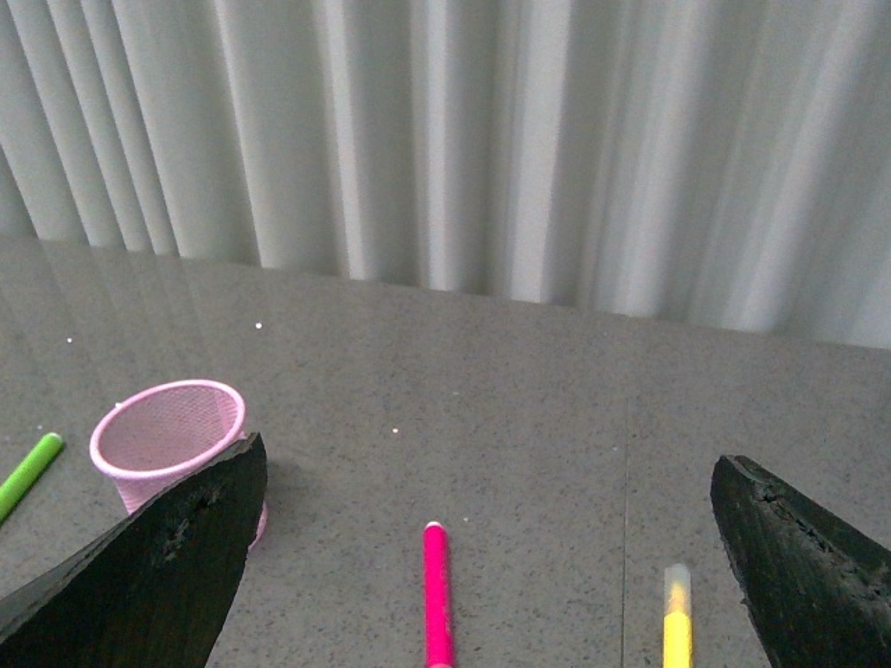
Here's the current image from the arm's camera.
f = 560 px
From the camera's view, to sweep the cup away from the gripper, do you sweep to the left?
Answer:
yes
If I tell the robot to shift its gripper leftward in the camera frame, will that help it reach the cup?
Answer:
yes
